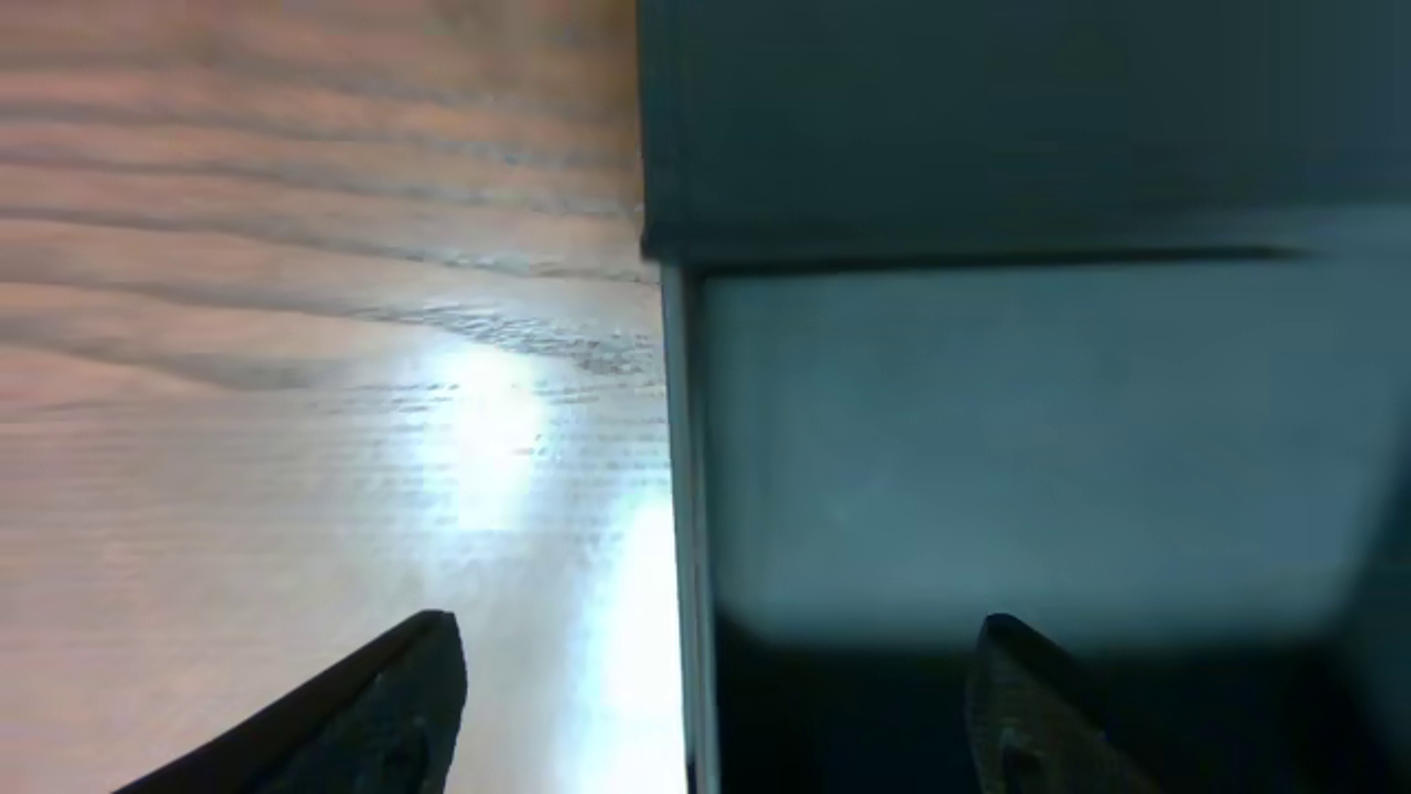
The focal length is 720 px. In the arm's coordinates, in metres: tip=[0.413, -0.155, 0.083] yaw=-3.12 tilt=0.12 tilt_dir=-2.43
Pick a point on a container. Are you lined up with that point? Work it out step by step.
Container: at (995, 398)
Going straight down, the gripper lands at: (675, 401)
Error right in the image ~ 0.082 m
Error up in the image ~ -0.001 m
Image right, in the arm's axes = (cos(yaw), sin(yaw)) = (cos(-3.12), sin(-3.12)) = (-1.000, -0.022)
Image up, in the arm's axes = (-sin(yaw), cos(yaw)) = (0.022, -1.000)
Move = error right * image right + error up * image up = 0.082 * (-1.000, -0.022) + (-0.001) * (0.022, -1.000) = (-0.082, -0.001) m
New position = tip + move = (0.413, -0.155) + (-0.082, -0.001) = (0.331, -0.156) m
Length of the move = sqrt((-0.082)**2 + (-0.001)**2) = 0.082 m
Lined up (within 0.02 m)? 0.082 >= 0.02, so no
